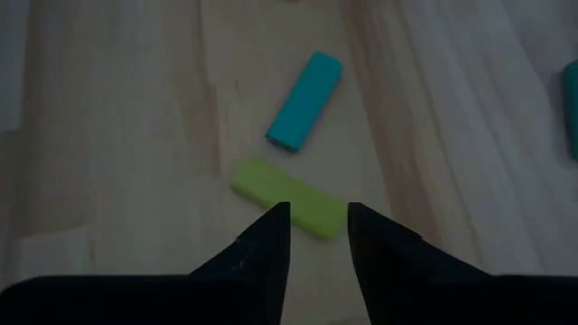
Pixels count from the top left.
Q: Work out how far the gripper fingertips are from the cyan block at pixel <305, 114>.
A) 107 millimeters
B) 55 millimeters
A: A) 107 millimeters
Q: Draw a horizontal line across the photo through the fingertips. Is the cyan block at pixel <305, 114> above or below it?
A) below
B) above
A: B) above
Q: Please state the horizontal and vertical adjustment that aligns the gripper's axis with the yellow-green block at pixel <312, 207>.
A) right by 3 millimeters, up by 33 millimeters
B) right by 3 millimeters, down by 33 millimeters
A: B) right by 3 millimeters, down by 33 millimeters
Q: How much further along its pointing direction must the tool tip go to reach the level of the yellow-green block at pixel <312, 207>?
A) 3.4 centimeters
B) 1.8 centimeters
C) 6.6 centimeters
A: C) 6.6 centimeters
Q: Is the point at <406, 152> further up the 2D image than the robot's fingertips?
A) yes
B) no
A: A) yes
